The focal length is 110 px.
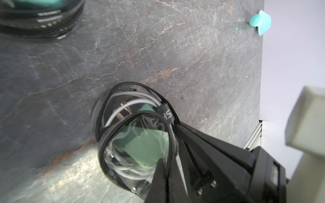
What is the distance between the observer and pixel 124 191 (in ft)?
0.451

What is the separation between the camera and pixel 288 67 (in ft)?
1.448

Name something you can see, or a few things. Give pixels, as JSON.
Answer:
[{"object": "block", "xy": [146, 149]}]

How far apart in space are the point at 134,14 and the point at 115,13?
0.068 feet

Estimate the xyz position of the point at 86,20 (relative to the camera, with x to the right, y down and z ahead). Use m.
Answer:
(-0.068, -0.066, 0.101)

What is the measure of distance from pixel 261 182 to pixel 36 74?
0.175 meters

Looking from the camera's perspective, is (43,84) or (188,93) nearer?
(43,84)

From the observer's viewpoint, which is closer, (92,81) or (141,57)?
(92,81)

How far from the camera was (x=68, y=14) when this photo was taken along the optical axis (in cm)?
7.1

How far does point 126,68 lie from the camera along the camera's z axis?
12.6cm

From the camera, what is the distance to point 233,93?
315 millimetres

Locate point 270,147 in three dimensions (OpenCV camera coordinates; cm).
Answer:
(53.3, 22.0, 57.0)

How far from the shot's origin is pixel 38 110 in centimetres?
8.7

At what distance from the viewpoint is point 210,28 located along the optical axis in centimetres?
21.9

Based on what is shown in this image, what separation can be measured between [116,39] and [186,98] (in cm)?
12.9

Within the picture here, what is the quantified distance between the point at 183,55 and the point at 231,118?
9.45 inches

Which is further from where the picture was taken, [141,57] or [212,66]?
[212,66]

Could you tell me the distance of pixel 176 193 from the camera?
2.22 inches
